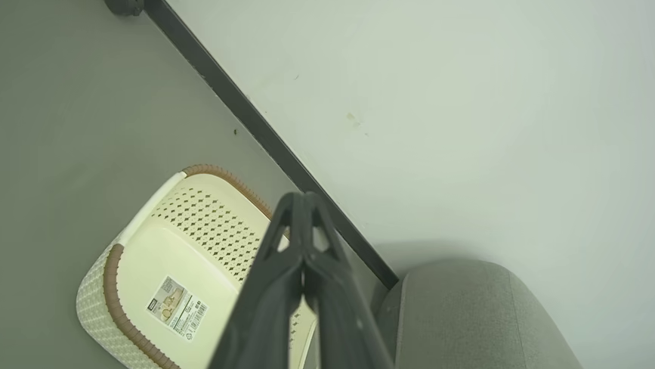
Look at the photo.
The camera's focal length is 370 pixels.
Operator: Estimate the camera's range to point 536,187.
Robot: It's about 70.0 centimetres away.
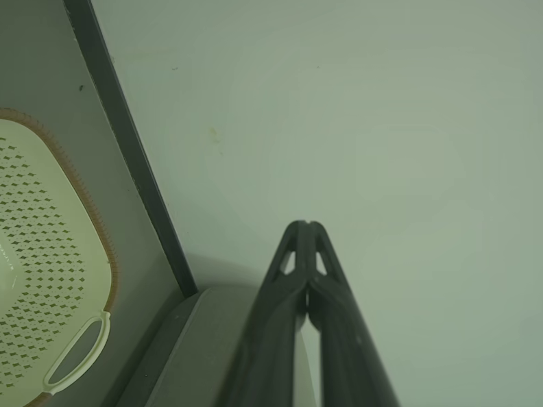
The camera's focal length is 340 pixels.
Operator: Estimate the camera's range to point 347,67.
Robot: It's about 55.2 centimetres away.
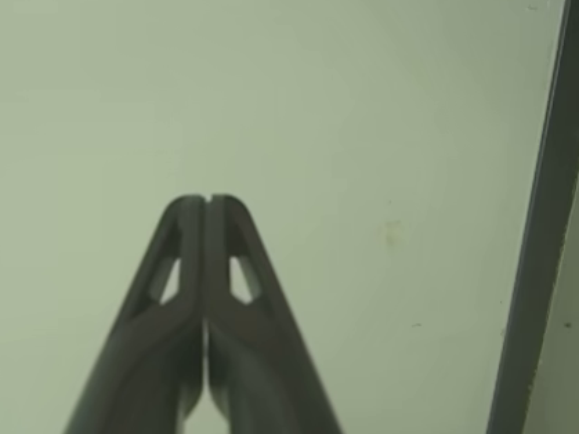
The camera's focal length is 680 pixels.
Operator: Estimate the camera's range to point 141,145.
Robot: It's about 64.2 centimetres away.
